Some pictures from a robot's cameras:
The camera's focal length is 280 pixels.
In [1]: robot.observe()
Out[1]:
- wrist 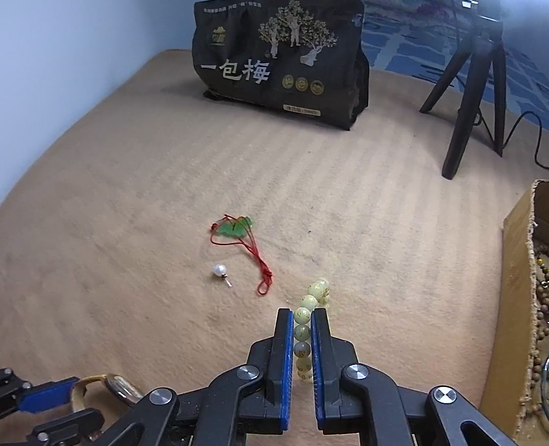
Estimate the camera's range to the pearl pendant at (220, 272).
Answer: 20.0 centimetres
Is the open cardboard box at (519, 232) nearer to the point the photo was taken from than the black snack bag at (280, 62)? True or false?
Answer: true
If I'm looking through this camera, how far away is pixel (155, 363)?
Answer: 16.7 centimetres
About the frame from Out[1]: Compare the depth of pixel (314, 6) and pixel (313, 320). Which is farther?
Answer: pixel (314, 6)
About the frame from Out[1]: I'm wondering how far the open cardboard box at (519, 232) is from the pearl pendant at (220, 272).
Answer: 22.2 centimetres
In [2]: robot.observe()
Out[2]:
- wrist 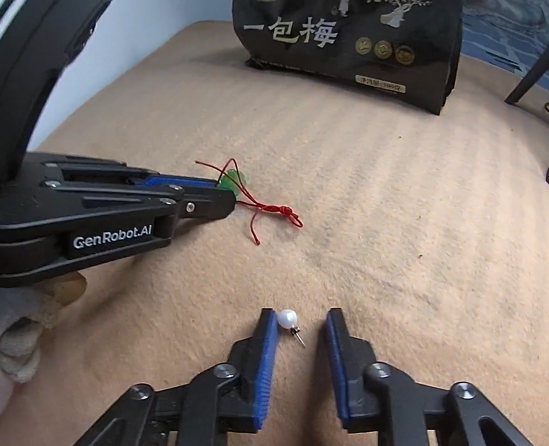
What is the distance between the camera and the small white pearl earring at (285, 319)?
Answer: 11.9 centimetres
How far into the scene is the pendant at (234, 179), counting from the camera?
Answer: 18.3 centimetres
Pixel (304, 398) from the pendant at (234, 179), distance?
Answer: 13.5 centimetres
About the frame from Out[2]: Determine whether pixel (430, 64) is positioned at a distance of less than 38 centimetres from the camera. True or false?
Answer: true
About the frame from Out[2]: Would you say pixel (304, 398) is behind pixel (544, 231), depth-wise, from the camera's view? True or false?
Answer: false
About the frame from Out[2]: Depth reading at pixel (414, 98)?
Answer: 20.8 centimetres
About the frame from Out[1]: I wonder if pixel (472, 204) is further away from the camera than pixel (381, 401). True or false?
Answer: true
